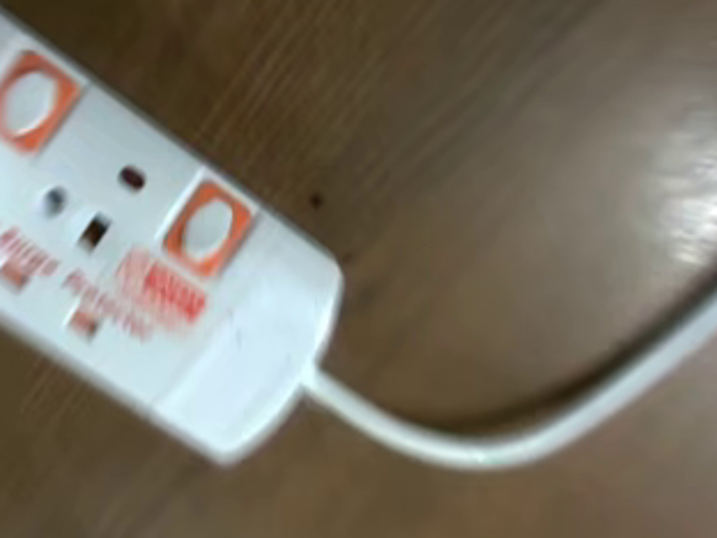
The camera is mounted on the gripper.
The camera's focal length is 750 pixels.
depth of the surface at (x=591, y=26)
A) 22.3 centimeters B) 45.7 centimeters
A

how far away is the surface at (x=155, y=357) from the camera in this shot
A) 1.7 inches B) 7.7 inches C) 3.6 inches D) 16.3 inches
B

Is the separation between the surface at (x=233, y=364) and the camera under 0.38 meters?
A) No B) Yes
B

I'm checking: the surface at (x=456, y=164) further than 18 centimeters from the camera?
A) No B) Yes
B

